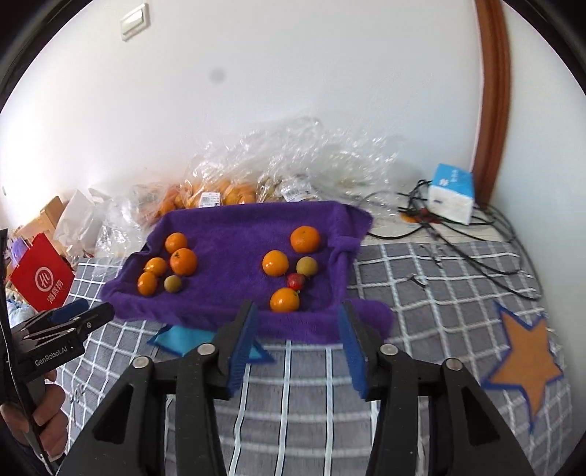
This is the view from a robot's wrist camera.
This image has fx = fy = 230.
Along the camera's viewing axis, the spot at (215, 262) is 32.7 centimetres out.
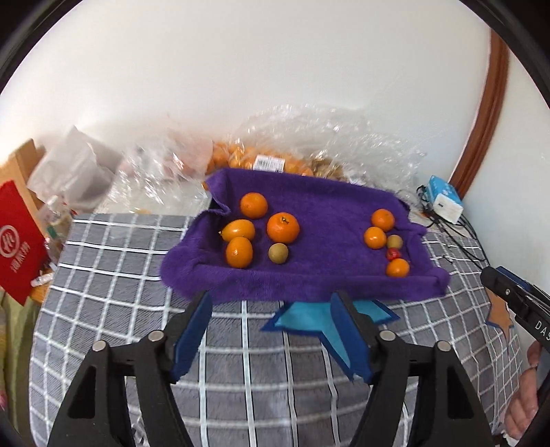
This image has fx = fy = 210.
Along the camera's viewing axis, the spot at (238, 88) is 36.5 centimetres out.
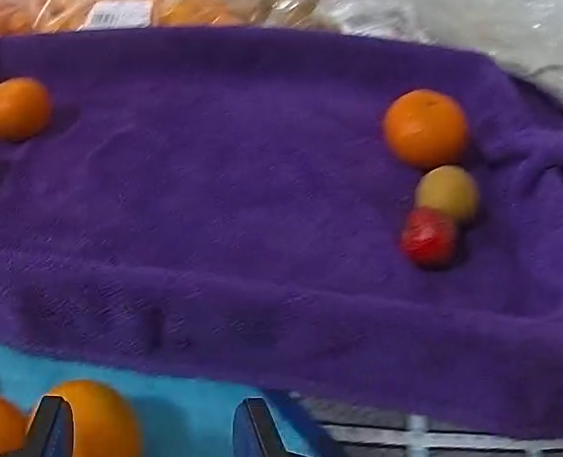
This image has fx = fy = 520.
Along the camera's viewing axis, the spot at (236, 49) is 30.1 centimetres out.
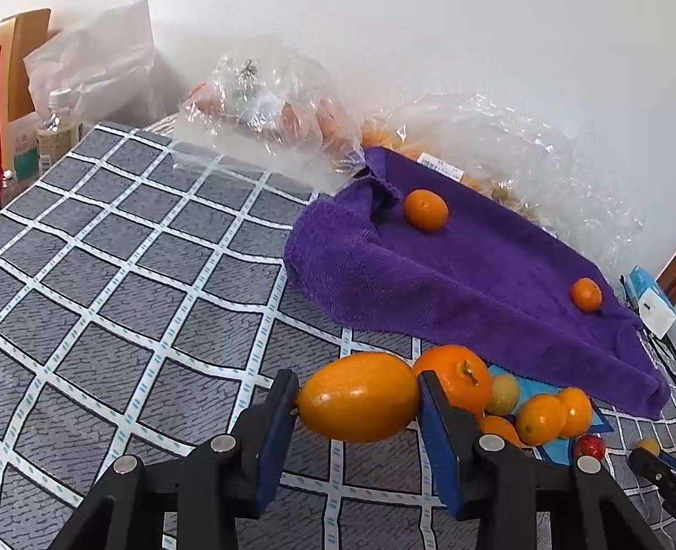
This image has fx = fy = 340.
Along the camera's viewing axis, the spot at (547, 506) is 5.5 centimetres out.
